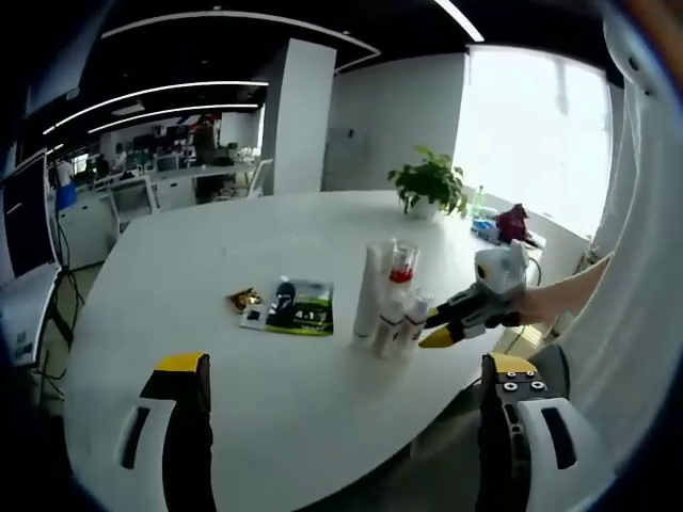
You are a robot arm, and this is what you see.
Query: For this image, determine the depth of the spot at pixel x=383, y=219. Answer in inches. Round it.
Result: about 39 in
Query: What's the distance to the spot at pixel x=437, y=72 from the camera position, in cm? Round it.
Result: about 194 cm
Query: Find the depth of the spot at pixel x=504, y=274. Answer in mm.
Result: about 250 mm
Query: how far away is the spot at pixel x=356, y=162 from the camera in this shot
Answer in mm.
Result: about 3315 mm
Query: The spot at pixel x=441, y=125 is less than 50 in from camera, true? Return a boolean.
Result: false
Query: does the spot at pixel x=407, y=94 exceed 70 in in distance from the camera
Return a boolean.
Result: true
